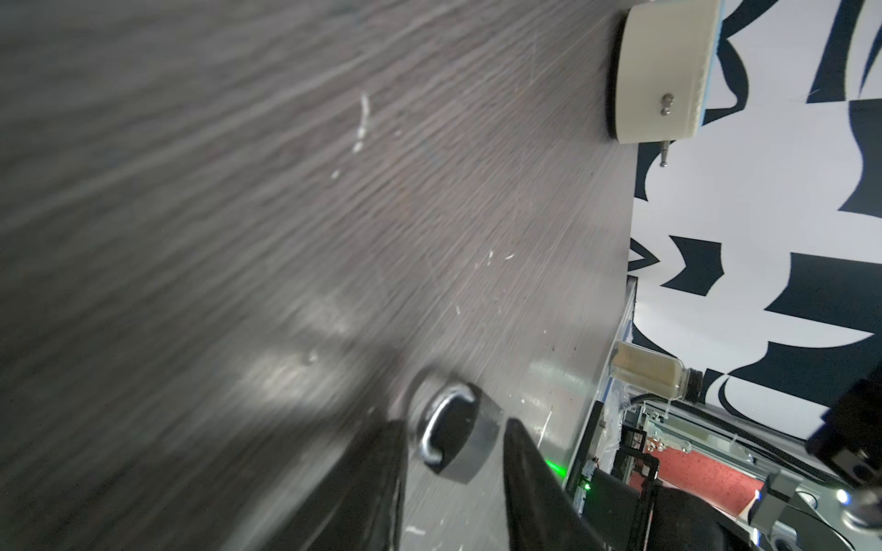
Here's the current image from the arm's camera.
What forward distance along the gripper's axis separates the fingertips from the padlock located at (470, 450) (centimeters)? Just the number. 1
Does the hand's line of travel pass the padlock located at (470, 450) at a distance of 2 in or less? yes
